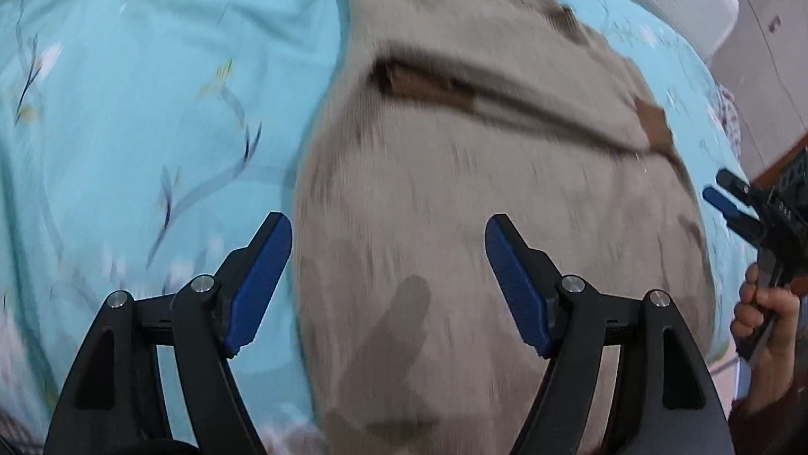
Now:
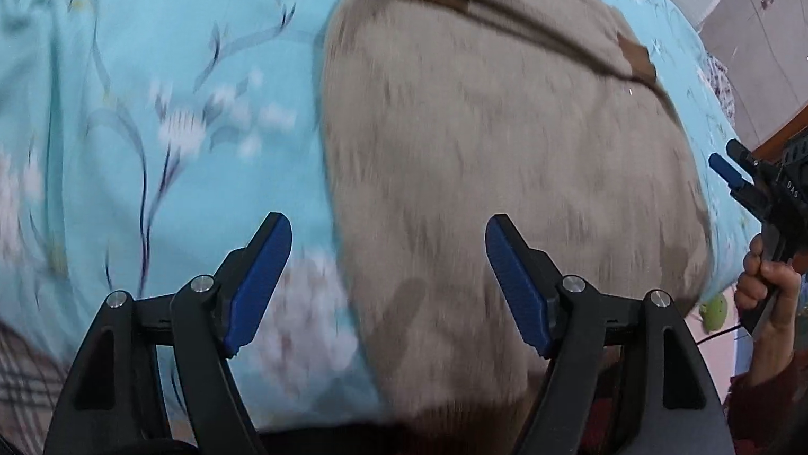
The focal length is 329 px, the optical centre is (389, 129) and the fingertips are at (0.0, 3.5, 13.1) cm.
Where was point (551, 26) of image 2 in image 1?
[567, 115]
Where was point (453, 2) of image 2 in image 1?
[456, 99]
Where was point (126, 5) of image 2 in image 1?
[74, 121]
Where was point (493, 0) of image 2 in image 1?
[504, 94]
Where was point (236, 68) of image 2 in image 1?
[192, 232]
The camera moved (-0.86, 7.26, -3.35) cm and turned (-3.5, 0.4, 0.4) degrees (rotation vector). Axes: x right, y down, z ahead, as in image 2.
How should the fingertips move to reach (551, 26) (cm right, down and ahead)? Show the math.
Match in image 1: (567, 115)
Lens distortion: too large to triangulate
Depth by eye ≈ 28.4 cm
Right of the camera ≈ 15.9 cm
Down from the camera ≈ -10.1 cm
From the fingertips = (right, down, depth) - fingertips = (15.9, -10.1, 28.4) - (0.0, 3.5, 13.1) = (15.9, -13.6, 15.3) cm
Is that point where the fingertips would close? no
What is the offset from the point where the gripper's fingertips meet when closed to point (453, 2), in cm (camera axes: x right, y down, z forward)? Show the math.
Match in image 1: (456, 99)
Lens distortion: too large to triangulate
Depth by eye ≈ 26.2 cm
Right of the camera ≈ 5.4 cm
Down from the camera ≈ -10.8 cm
From the fingertips = (right, down, depth) - fingertips = (5.4, -10.8, 26.2) - (0.0, 3.5, 13.1) = (5.4, -14.3, 13.1) cm
Is that point where the fingertips would close? no
